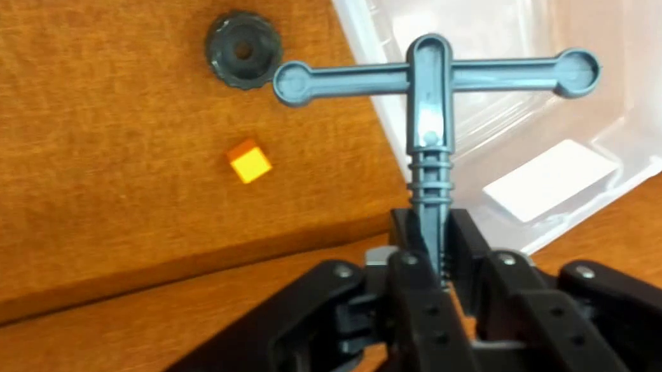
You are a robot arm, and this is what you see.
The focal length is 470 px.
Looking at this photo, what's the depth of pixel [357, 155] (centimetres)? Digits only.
45.7
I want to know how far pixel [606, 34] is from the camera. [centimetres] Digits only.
44.5
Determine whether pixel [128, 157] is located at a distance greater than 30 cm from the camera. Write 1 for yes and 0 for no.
1
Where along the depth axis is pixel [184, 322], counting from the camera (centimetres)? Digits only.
41.2
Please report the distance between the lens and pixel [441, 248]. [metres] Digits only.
0.153
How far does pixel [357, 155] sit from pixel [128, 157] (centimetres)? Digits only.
20.3
